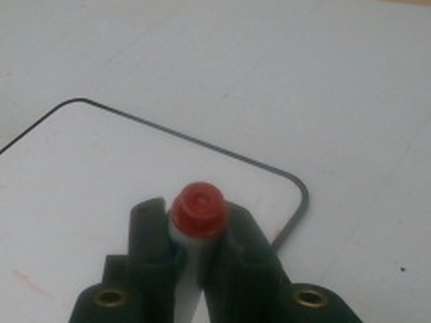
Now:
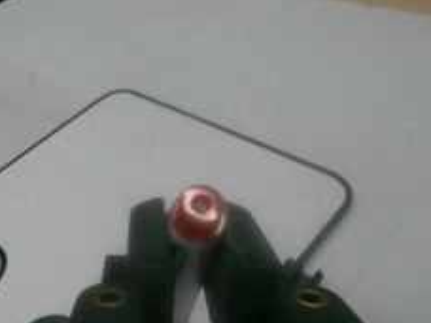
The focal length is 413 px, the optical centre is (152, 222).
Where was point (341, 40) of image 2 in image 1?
[298, 34]
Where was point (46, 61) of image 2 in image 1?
[1, 73]
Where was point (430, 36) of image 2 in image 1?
[387, 24]
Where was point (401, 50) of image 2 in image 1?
[359, 40]
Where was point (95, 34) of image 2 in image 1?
[51, 43]
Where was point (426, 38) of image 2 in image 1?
[383, 27]
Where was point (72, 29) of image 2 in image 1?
[28, 38]
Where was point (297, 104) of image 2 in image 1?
[254, 103]
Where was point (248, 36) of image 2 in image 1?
[205, 35]
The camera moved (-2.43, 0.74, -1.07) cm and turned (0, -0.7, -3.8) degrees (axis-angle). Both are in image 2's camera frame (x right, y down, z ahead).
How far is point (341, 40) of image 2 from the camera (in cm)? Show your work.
Match in image 1: (298, 34)
Lens distortion: small
With the camera's turn undone = (298, 34) rotated by (0, 0.7, 3.8) degrees = (316, 43)
Disparity in x = 316 - 341 = -25 px
Pixels from centre = 316 - 152 = 164 px
Depth = (focal length · move right - pixels from centre · move ahead) / disparity = (413 · (-2.43) - 164 · (-1.07)) / (-25) = (-1003.59 - (-175.48)) / (-25) = -828.11 / (-25) = 33.1 cm
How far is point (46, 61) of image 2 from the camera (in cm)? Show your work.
Match in image 1: (1, 73)
Lens distortion: small
With the camera's turn undone = (1, 73) rotated by (0, 0.7, 3.8) degrees = (17, 64)
Disparity in x = 17 - 46 = -29 px
Pixels from centre = 17 - 152 = -135 px
Depth = (focal length · move right - pixels from centre · move ahead) / disparity = (413 · (-2.43) - (-135) · (-1.07)) / (-29) = (-1003.59 - 144.45) / (-29) = -1148.04 / (-29) = 39.6 cm
